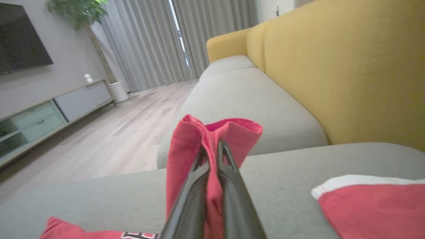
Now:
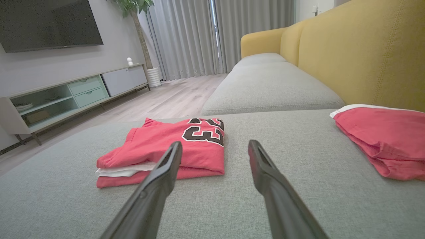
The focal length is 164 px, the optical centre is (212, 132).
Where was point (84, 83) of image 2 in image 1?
[33, 113]
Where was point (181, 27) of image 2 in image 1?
[142, 34]
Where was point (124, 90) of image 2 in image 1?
[84, 112]
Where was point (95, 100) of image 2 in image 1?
[50, 130]
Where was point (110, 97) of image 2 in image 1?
[68, 122]
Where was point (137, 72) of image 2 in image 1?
[97, 89]
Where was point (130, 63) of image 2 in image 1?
[89, 80]
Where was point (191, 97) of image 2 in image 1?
[160, 112]
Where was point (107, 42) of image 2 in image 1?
[58, 60]
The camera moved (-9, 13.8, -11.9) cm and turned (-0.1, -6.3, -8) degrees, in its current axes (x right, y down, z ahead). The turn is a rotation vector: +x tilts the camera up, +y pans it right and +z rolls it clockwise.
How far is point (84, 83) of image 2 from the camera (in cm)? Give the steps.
In image 1: (33, 113)
Lens distortion: too large to triangulate
Depth by eye ≈ 191.6 cm
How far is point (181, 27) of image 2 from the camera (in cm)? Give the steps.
In image 1: (142, 34)
Lens distortion: small
With the camera's turn undone = (142, 34) rotated by (0.1, 6.3, 8) degrees = (176, 30)
Shift in x = 176 − 181 = -5 px, too small to triangulate
Depth by eye ≈ 343.6 cm
